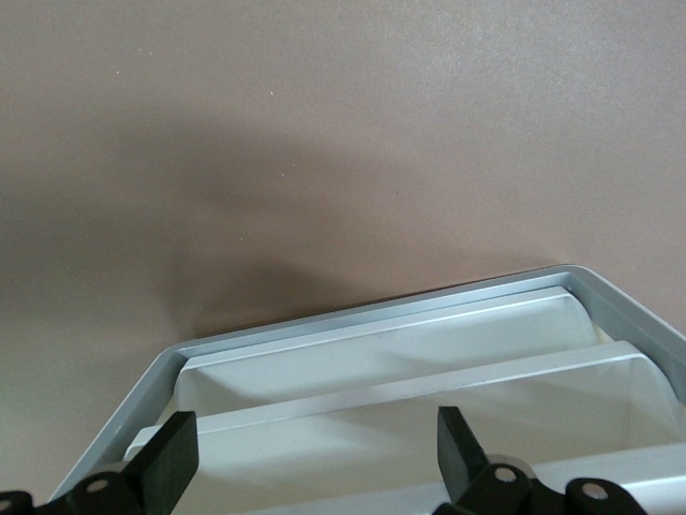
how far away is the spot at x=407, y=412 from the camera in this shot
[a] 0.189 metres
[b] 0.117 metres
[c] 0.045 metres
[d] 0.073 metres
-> [a]
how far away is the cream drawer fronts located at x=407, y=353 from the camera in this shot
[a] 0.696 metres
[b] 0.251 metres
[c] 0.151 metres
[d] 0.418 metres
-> [b]
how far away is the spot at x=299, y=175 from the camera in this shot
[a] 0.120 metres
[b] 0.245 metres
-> [b]
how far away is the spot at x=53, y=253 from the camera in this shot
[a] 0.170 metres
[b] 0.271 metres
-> [b]
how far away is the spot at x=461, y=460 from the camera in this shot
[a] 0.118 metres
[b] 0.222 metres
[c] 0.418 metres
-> [a]
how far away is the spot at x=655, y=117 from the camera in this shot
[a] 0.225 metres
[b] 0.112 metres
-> [a]
